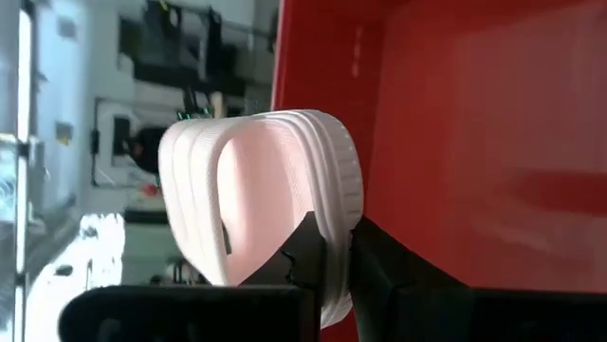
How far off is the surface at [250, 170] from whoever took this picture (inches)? Somewhere near 6.0in.
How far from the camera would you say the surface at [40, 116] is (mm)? Close to 3296mm.
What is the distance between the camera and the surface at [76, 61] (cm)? Roughly 333.0cm.
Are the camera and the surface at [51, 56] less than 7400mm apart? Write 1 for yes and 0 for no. 1
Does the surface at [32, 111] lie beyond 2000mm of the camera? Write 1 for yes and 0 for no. 1
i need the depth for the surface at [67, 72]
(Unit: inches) I'd estimate 130.8in.
